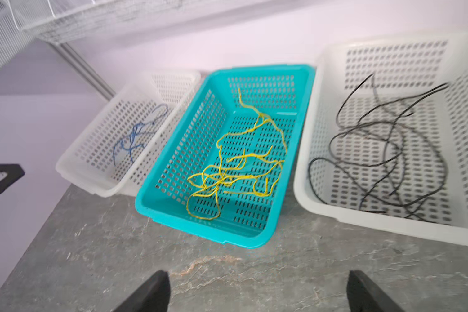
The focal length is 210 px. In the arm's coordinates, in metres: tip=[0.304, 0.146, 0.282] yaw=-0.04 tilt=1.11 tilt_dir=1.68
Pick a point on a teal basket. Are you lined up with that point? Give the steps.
Teal basket: at (182, 225)
Spot straight below the gripper: (309, 310)
Offset right in the picture ≈ -0.163 m
Offset up in the picture ≈ 0.100 m
Picture right, in the arm's axes = (cos(yaw), sin(yaw)) = (cos(-0.04), sin(-0.04)) = (0.999, -0.040)
Picture up, in the arm's axes = (-sin(yaw), cos(yaw)) = (0.040, 0.999)
Move = offset right × picture right + offset up × picture up = -0.163 × (0.999, -0.040) + 0.100 × (0.040, 0.999) = (-0.159, 0.106) m
Target = tip + move = (0.304, 0.146) + (-0.159, 0.106) = (0.145, 0.252) m
Distance to move = √((-0.159)² + 0.106²) = 0.191 m
Lined up (within 0.02 m)? 0.191 ≥ 0.02, so no
